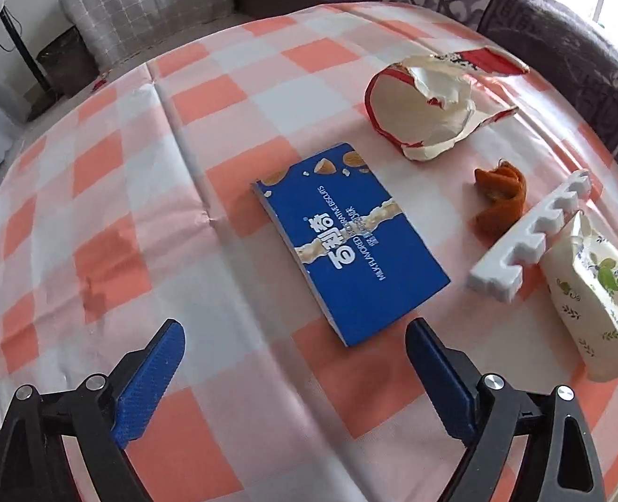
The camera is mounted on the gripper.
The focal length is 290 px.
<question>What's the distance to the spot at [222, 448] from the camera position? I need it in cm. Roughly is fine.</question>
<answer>Approximately 11 cm.</answer>
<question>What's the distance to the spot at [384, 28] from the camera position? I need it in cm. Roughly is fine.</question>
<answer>Approximately 24 cm.</answer>
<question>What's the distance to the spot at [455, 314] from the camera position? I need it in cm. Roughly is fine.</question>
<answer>Approximately 13 cm.</answer>
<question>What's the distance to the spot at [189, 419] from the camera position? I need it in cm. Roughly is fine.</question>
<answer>Approximately 11 cm.</answer>
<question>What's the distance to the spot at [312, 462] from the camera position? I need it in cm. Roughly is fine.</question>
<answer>Approximately 10 cm.</answer>
